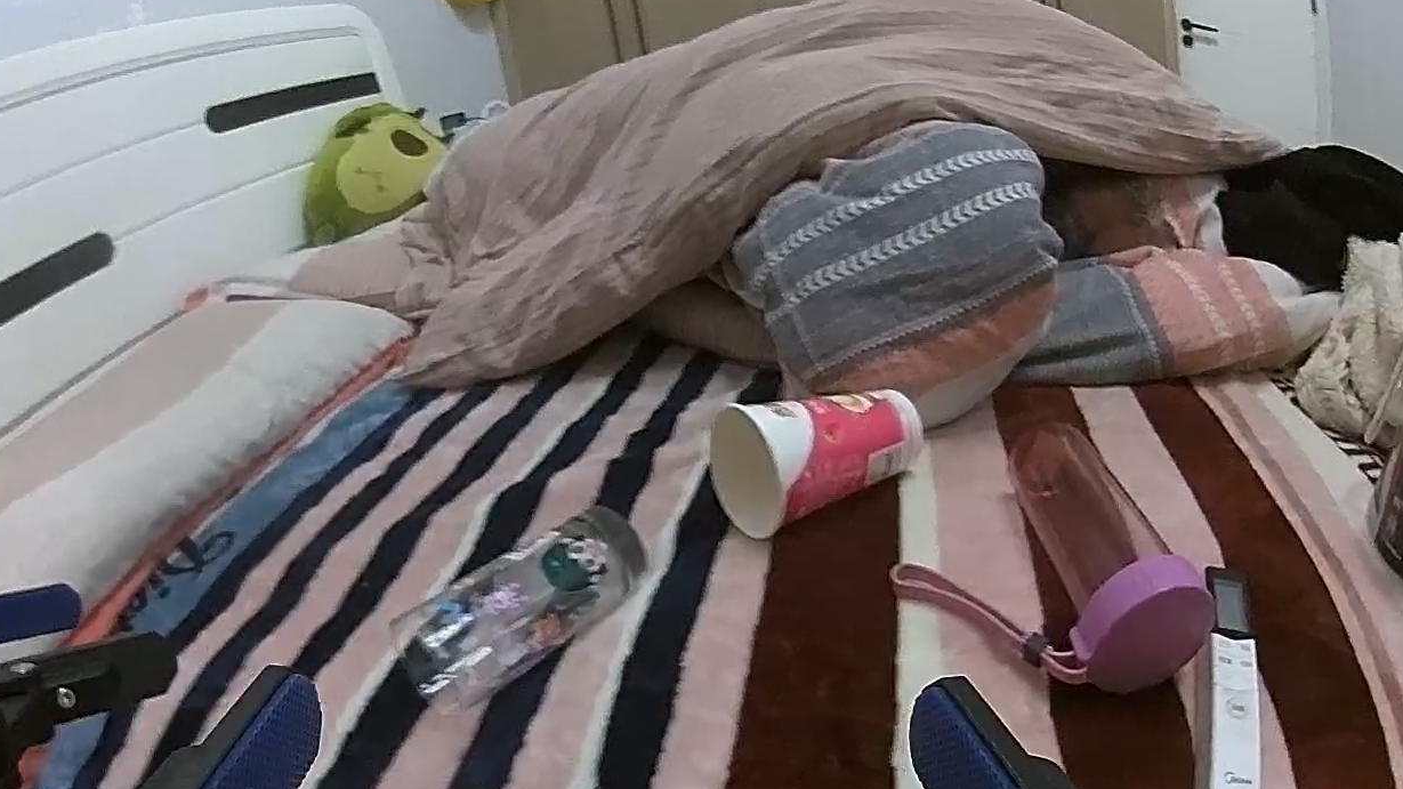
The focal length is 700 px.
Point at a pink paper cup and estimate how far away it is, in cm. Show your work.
Location: (790, 457)
Endpoints: (811, 399), (822, 506)
Apparent size = sqrt((822 - 811)**2 + (506 - 399)**2) = 108 px
Actual size ~ 6.3 cm
Depth = focal length * actual size / apparent size = 700 * 6.3 / 108 = 40.8 cm
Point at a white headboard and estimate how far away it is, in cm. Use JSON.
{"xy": [111, 174], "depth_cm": 79.9}
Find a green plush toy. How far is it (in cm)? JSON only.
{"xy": [378, 158], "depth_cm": 119.4}
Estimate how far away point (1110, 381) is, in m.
0.484
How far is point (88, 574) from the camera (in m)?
0.423
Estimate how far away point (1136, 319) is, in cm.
46.9
